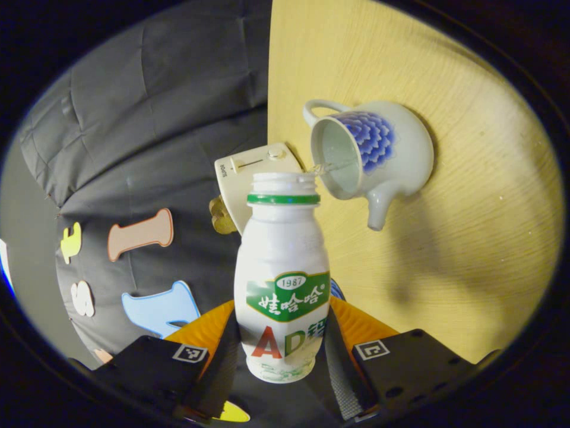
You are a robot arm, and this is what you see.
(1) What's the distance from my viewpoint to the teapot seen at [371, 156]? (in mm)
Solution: Approximately 63 millimetres
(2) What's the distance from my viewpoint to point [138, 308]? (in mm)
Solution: Approximately 302 millimetres
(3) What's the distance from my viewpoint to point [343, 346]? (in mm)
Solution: Approximately 66 millimetres
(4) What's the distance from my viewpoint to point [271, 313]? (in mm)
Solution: Approximately 78 millimetres
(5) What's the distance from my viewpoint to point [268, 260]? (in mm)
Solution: Approximately 79 millimetres
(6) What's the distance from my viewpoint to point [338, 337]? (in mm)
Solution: Approximately 74 millimetres
